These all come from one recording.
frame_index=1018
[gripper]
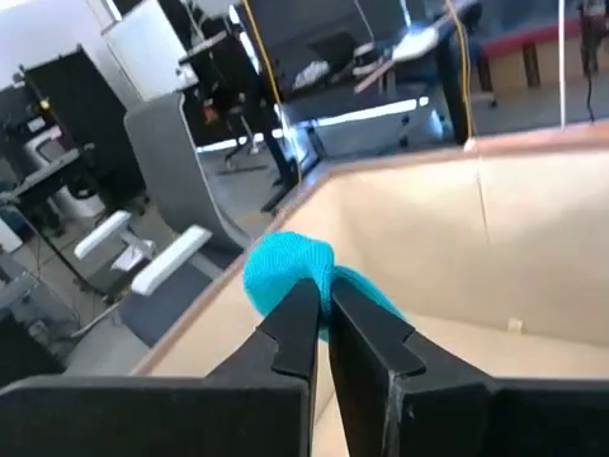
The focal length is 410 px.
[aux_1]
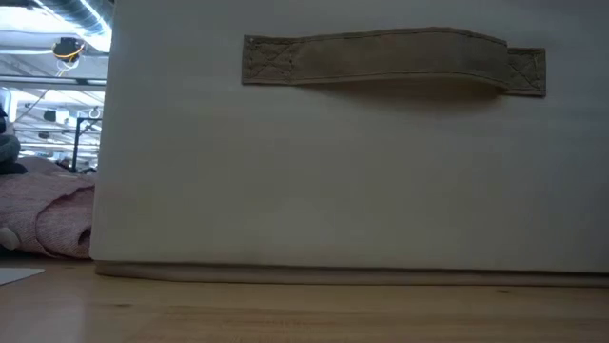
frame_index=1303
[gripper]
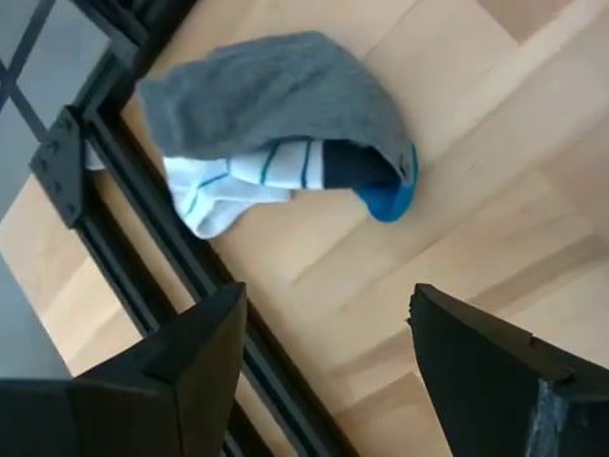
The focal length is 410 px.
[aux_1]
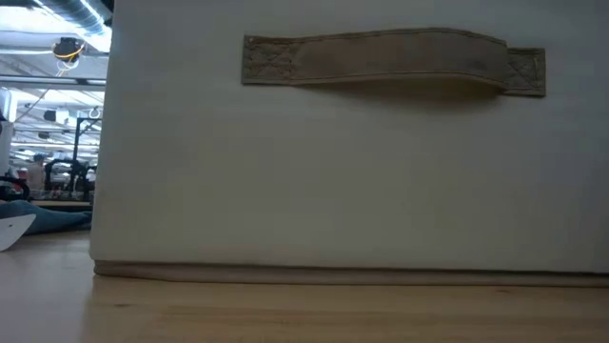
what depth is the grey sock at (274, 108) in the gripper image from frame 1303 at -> 0.6 feet
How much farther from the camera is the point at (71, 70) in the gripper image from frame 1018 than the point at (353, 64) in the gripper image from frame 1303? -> 9.4 feet
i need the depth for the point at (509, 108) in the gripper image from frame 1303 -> 0.6 feet
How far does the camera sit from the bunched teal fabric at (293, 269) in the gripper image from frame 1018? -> 0.4 feet
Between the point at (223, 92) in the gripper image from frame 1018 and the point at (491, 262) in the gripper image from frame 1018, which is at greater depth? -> The point at (223, 92) in the gripper image from frame 1018
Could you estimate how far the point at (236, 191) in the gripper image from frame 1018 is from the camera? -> 11.3 feet
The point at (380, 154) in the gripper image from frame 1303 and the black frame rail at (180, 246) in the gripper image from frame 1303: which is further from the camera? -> The black frame rail at (180, 246) in the gripper image from frame 1303
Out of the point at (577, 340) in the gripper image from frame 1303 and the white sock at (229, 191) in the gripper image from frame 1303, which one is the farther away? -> The white sock at (229, 191) in the gripper image from frame 1303
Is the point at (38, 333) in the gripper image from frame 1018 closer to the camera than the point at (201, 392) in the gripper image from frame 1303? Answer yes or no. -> No
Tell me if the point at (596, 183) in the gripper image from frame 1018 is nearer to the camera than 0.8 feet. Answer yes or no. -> No
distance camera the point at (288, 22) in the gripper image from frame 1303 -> 0.7 feet
